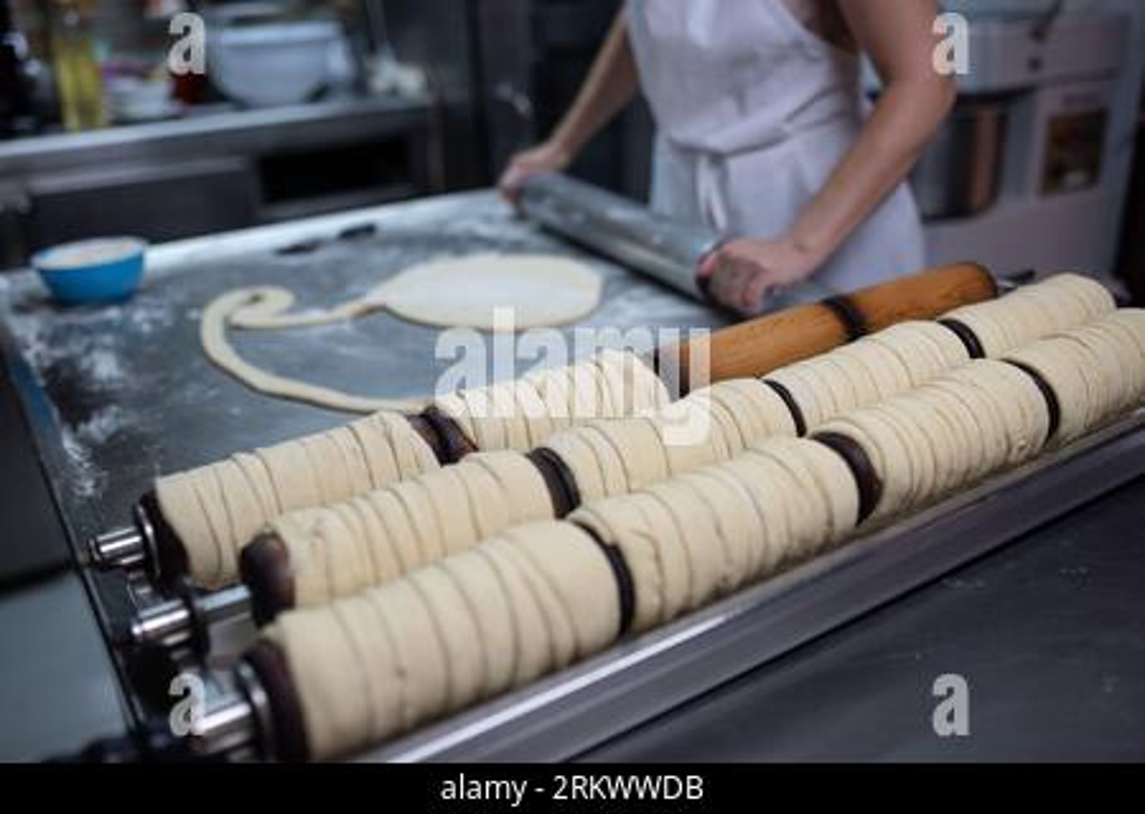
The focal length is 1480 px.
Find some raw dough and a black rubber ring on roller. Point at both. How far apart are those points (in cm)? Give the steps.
Raw dough: pixel (449, 637), depth ~ 74.7 cm
Black rubber ring on roller: pixel (619, 578), depth ~ 78.2 cm
Gap across the image ~ 9.1 cm
Depth gap = 78.2 - 74.7 = 3.5 cm
Straight-line distance = sqrt(gap across the image**2 + depth gap**2) = sqrt(9.1**2 + 3.5**2) = 9.7 cm
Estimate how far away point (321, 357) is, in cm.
114.8
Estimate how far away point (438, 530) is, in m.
0.803
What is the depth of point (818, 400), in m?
0.899
